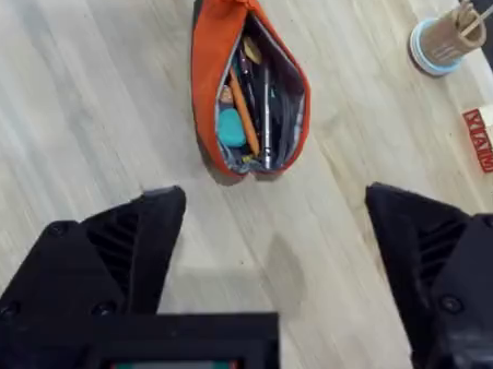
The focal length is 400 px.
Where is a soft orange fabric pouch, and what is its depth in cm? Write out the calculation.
Location: (227, 9)
Opposite edges: (191, 75), (304, 75)
Apparent size = 304 - 191 = 113 px
Real size ~ 11.9 cm
Distance from the camera = focal length * real size / apparent size = 400 * 11.9 / 113 = 42.1 cm
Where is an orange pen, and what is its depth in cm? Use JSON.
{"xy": [239, 100], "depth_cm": 42.8}
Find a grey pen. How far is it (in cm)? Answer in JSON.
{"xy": [266, 133], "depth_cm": 42.6}
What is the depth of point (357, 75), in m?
0.530
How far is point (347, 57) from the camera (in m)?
0.529
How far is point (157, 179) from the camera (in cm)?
43.6
